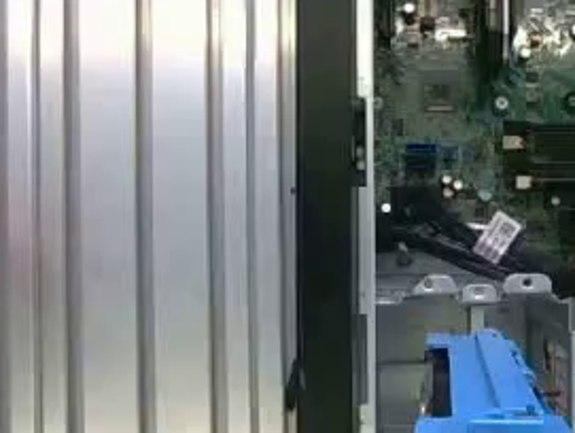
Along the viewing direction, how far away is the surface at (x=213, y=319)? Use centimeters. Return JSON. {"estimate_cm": 48.1}
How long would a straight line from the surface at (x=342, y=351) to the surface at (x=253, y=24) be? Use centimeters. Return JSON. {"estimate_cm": 25.0}
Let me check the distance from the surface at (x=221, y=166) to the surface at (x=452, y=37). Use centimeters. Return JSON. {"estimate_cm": 14.6}
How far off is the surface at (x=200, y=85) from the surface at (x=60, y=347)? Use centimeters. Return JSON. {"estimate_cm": 16.4}
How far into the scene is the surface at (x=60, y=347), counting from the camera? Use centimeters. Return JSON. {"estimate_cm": 49.1}
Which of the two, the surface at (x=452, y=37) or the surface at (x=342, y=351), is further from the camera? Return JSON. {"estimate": "surface at (x=452, y=37)"}
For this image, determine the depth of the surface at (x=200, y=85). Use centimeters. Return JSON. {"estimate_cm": 48.6}
